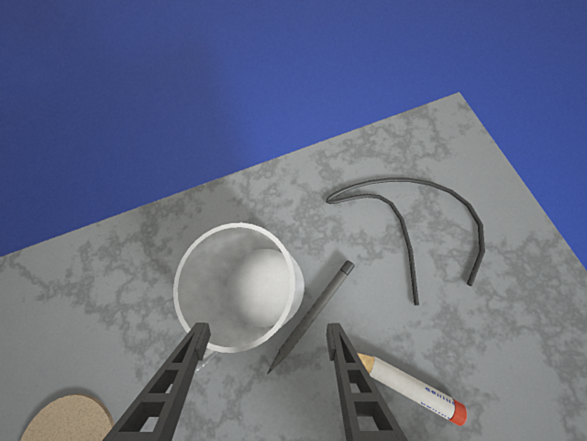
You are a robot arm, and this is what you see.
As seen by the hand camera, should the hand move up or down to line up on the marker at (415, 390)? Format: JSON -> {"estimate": "down"}
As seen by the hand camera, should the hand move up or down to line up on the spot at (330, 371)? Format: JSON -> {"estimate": "down"}
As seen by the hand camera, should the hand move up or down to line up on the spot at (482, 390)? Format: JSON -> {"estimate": "down"}
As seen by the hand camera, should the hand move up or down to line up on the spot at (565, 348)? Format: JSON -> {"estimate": "down"}
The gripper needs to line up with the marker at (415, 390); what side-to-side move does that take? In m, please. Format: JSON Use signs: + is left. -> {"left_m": -0.114}
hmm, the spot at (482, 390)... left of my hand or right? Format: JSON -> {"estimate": "right"}
